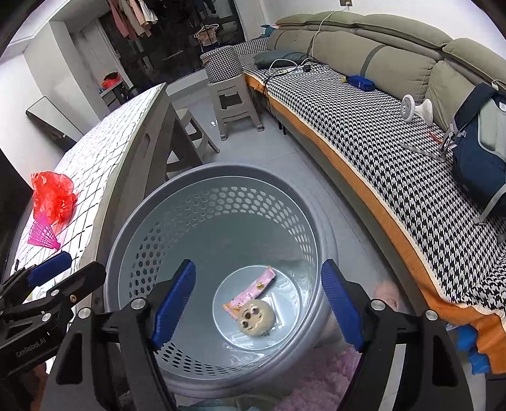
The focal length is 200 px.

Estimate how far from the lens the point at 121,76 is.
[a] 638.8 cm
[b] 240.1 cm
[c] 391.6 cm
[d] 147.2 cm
b
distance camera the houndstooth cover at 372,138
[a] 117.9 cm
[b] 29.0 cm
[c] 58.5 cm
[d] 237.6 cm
c
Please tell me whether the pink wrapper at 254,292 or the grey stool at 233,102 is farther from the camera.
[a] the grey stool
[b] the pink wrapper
a
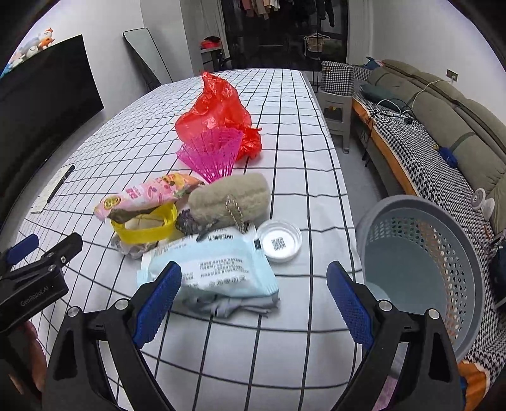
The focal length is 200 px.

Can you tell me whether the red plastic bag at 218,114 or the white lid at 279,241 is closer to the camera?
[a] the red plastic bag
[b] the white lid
b
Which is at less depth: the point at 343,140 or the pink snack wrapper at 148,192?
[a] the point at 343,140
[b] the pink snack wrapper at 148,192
b
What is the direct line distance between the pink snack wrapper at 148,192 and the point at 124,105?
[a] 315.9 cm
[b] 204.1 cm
b
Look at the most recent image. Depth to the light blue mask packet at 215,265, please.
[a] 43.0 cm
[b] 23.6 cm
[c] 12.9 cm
c
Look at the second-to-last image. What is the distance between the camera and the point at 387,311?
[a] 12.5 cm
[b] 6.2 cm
b
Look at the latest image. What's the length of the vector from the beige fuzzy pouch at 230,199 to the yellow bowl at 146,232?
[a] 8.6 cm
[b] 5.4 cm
a
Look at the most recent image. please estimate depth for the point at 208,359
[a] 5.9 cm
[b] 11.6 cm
b
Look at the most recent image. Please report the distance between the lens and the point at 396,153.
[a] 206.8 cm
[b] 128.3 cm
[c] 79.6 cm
c
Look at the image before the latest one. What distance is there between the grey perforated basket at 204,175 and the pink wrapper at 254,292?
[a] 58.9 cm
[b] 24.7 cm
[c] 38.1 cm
b
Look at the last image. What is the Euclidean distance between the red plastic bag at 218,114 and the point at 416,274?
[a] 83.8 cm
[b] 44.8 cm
b
